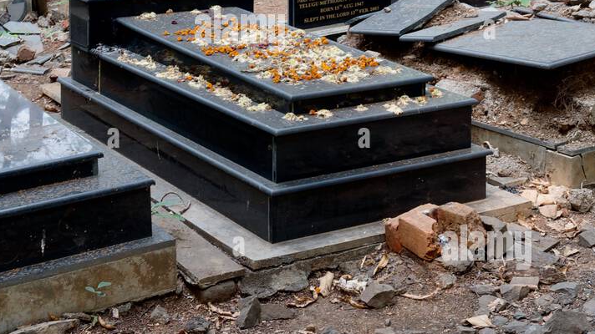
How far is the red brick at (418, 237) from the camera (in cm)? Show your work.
Edge pixels: (419, 208), (419, 258)
Real size: about 24.7 cm
Apparent size = 258 - 208 = 50 px
Focal length: about 1160 px
Depth = focal length * real size / apparent size = 1160 * 24.7 / 50 = 573.0 cm
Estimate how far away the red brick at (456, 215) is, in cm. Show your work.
Edge pixels: (436, 220), (479, 215)
Real size: about 21.5 cm
Apparent size = sqrt((479 - 436)^2 + (220 - 215)^2) = 43 px
Depth = focal length * real size / apparent size = 1160 * 21.5 / 43 = 580.0 cm
